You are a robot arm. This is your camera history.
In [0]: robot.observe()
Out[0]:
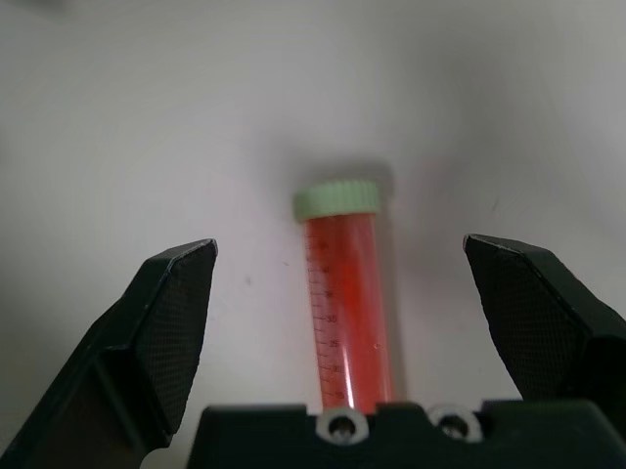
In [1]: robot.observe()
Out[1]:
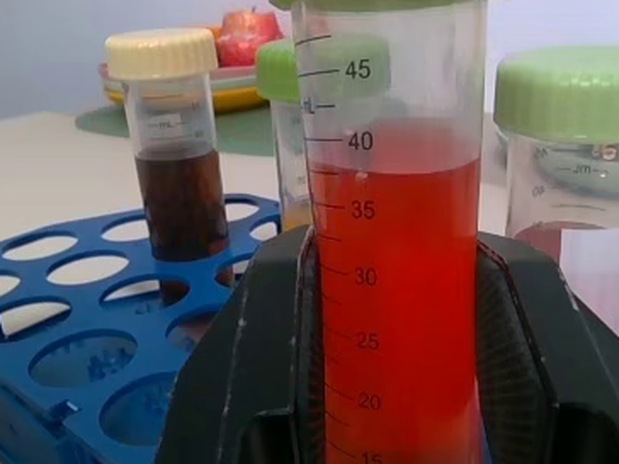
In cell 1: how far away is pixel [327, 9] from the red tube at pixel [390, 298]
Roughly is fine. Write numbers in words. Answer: thirty-nine millimetres
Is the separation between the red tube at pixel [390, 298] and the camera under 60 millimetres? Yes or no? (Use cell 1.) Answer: no
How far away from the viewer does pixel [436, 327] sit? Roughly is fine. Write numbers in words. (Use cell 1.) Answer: ninety-five millimetres
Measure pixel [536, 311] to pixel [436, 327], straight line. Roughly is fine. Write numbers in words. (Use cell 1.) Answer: nineteen millimetres
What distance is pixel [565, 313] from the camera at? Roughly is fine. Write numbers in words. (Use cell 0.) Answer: sixty-three millimetres
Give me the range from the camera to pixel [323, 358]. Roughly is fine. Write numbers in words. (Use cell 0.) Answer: one hundred forty-three millimetres
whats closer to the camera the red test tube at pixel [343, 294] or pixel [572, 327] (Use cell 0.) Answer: pixel [572, 327]
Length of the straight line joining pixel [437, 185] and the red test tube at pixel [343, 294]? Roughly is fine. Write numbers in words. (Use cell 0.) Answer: fifty-eight millimetres
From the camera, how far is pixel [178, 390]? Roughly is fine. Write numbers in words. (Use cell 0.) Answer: seventy-three millimetres
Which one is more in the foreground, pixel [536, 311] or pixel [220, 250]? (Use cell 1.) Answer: pixel [536, 311]
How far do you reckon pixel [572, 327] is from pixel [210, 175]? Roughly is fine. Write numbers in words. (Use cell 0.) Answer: one hundred thirty-four millimetres
